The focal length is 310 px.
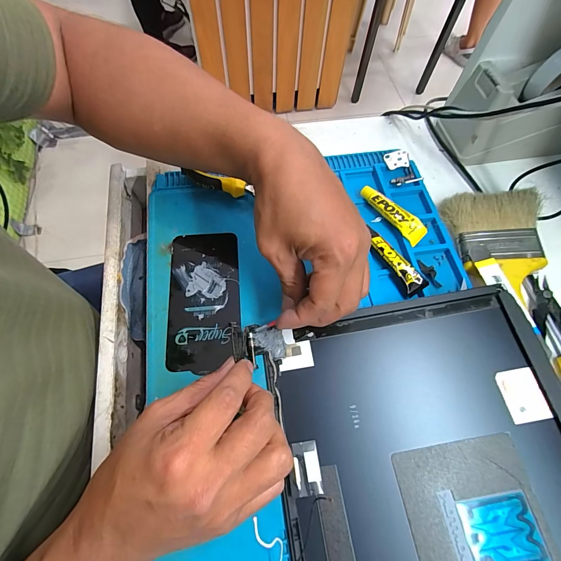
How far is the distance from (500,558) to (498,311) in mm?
185

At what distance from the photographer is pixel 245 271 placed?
1.060ft

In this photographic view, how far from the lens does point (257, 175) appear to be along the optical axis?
0.764 feet

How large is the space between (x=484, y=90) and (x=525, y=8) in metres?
0.086

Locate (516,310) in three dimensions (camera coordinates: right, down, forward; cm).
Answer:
(21.5, 2.7, 28.5)

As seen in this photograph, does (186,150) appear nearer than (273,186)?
No

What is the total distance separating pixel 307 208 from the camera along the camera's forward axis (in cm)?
21.2

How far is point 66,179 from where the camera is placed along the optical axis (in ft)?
4.454

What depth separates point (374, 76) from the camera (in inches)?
63.72

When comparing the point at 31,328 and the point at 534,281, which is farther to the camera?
the point at 534,281

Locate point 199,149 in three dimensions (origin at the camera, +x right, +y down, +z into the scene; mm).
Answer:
(-67, -108, 257)

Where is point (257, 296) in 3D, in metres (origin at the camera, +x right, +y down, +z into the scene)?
(-0.023, 0.016, 0.310)

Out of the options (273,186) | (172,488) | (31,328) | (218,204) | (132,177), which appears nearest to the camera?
(172,488)

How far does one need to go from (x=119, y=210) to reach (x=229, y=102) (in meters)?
0.213

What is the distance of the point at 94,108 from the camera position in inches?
10.77

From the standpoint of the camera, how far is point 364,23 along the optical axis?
5.713 feet

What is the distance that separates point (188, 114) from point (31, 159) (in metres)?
1.521

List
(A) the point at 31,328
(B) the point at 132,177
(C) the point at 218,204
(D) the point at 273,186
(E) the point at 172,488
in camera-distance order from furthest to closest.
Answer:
1. (B) the point at 132,177
2. (C) the point at 218,204
3. (A) the point at 31,328
4. (D) the point at 273,186
5. (E) the point at 172,488

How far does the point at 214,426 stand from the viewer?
0.629 ft

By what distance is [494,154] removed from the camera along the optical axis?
1.260 ft

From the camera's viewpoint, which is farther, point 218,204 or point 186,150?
point 218,204

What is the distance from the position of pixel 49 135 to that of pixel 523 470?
1.887 metres

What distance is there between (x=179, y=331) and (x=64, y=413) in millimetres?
112
